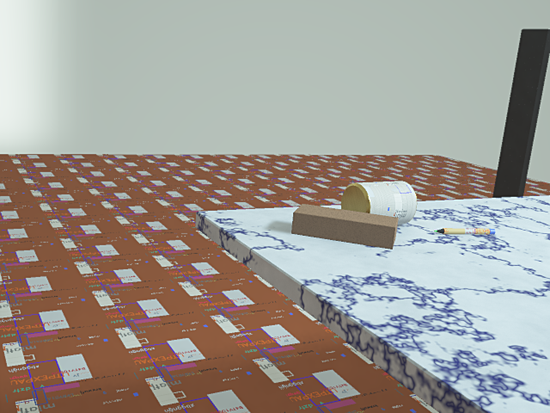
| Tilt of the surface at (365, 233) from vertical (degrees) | 0° |
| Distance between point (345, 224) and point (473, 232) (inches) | 10 inches |
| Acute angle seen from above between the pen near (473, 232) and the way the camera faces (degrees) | 74° |
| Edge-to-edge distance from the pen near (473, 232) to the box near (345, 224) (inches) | 3 inches |
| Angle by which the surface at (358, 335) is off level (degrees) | 90° |
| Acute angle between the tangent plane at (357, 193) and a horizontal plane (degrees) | 89° |
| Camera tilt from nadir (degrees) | 76° |
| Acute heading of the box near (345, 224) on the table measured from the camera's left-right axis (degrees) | 15° |
